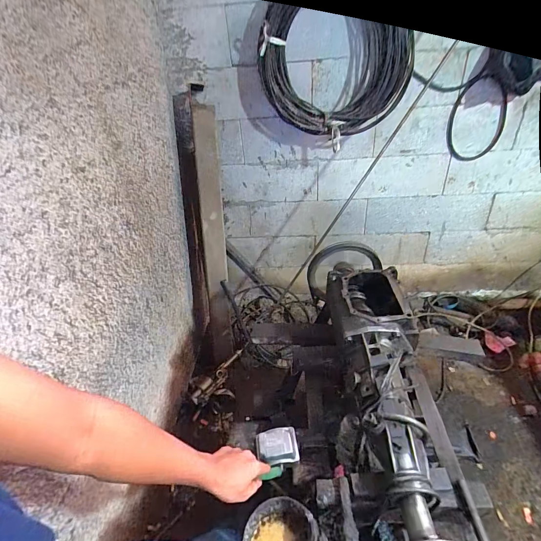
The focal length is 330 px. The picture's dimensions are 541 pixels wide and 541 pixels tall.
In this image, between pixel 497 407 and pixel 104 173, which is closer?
pixel 104 173

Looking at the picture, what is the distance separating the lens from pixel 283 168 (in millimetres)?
1524

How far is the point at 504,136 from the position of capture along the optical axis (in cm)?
136.0

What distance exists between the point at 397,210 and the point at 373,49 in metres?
0.690

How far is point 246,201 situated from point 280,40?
69.6 centimetres

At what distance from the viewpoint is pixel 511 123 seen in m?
1.329

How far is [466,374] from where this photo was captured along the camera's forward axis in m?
1.505

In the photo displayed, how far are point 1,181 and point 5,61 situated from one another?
0.250m

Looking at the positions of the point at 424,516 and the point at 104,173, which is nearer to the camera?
the point at 424,516

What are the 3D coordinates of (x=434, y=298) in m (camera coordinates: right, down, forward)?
(0.915, 0.156, 1.819)

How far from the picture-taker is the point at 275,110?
4.448 feet

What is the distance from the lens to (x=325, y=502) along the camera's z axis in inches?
22.59

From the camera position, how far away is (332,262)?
1011 mm

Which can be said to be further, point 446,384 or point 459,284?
point 459,284

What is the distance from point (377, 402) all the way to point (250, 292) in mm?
1369

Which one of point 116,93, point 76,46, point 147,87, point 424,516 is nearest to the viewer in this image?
point 424,516

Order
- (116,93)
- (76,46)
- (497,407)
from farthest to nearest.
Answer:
1. (497,407)
2. (116,93)
3. (76,46)

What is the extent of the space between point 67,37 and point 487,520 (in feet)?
6.186

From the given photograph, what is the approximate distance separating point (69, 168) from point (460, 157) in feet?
4.872

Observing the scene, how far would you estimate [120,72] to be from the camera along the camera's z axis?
1072 millimetres

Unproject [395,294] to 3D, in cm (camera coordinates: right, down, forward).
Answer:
(31.4, 6.1, 81.8)

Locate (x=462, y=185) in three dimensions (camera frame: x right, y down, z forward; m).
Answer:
(0.875, -0.387, 1.490)

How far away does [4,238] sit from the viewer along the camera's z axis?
2.162 ft
